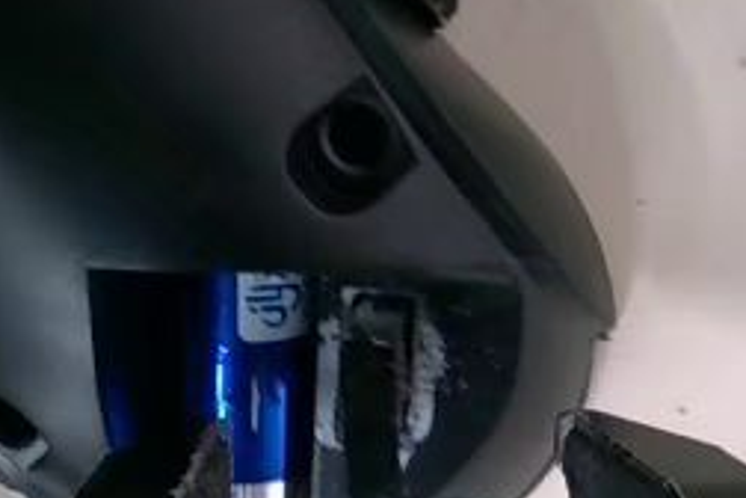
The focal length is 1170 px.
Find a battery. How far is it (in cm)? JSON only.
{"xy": [259, 366], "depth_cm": 11.5}
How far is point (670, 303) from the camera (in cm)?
12.5
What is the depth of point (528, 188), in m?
0.099
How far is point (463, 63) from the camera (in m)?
0.098
